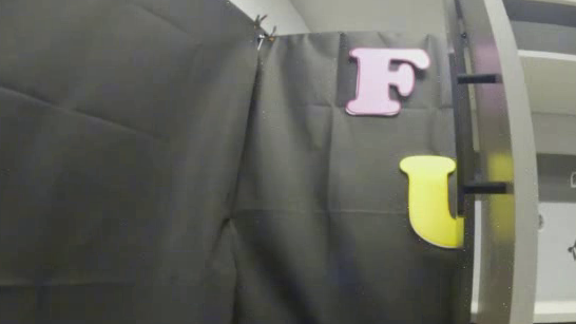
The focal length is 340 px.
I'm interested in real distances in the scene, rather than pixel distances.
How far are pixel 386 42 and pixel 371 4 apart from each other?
1726mm

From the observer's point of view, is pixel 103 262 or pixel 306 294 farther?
pixel 306 294

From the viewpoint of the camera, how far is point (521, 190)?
16.5 centimetres

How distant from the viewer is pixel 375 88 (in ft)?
3.562

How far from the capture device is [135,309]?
644 millimetres

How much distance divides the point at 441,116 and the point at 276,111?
1.749ft

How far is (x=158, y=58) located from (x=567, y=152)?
1.056 metres

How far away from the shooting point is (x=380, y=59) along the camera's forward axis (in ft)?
3.730

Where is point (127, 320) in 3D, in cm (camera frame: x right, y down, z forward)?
(-38.1, 36.4, 61.6)

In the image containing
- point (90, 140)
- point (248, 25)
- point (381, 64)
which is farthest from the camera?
point (248, 25)

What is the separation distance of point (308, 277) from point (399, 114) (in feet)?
2.051

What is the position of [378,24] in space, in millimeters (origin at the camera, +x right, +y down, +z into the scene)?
(730, -1463, 2790)

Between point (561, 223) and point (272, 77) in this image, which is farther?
point (272, 77)

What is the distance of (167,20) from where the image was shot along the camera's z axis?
2.977ft

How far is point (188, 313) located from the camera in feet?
2.488

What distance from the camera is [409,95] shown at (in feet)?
3.398

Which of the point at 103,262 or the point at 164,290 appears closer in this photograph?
the point at 103,262

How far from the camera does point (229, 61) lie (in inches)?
45.05

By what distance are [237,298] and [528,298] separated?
0.903 m

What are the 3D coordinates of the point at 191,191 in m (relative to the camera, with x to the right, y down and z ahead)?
(-0.264, 0.081, 0.892)

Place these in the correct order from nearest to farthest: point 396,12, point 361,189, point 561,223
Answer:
1. point 561,223
2. point 361,189
3. point 396,12

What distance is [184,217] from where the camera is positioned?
0.847 meters

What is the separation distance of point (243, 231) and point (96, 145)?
52.0 centimetres
